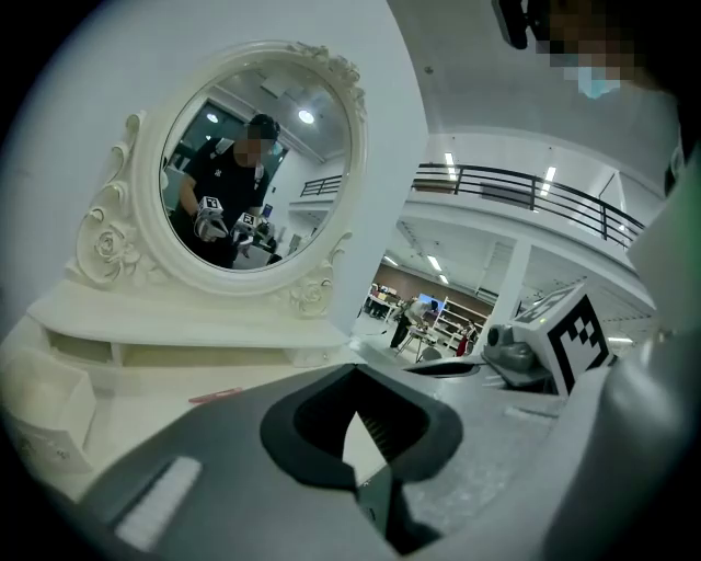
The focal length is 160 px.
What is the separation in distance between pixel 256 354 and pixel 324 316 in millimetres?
254

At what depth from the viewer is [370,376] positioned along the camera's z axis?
3.51 inches

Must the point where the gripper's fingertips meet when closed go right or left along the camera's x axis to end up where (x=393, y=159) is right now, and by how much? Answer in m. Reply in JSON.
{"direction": "right", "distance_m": 0.162}

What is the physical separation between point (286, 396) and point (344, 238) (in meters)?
0.48

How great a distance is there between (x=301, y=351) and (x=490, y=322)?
2294 mm

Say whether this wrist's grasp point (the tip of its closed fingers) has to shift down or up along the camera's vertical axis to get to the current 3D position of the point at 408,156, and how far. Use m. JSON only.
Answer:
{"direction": "up", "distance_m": 0.667}

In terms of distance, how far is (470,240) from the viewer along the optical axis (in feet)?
8.57

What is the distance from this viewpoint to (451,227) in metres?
2.44

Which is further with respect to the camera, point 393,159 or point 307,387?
point 393,159

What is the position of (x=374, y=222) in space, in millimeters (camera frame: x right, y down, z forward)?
(85, -240, 641)

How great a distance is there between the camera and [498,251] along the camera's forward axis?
2371 millimetres

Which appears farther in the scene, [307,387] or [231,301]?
[231,301]

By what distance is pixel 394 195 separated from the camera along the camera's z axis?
2.291 ft

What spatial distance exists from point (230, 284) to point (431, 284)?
5.26 metres

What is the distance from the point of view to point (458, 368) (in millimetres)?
136

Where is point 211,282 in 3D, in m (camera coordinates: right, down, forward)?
(-0.291, -0.001, 0.281)

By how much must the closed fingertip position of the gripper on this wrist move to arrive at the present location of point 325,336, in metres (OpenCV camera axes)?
(-0.086, 0.105, 0.353)

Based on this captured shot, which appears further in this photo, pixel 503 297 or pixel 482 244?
pixel 482 244

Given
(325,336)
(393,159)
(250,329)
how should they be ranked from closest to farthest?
(250,329) → (325,336) → (393,159)

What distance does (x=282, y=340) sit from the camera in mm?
346

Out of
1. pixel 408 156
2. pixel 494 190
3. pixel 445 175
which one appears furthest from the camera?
pixel 445 175

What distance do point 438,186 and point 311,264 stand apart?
3.22 meters

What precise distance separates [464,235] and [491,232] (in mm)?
635

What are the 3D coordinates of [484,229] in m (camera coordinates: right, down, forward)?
(1.881, -0.757, 1.939)

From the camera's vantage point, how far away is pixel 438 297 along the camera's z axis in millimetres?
4720

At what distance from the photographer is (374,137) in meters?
0.45

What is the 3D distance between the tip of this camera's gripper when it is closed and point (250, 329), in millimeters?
325
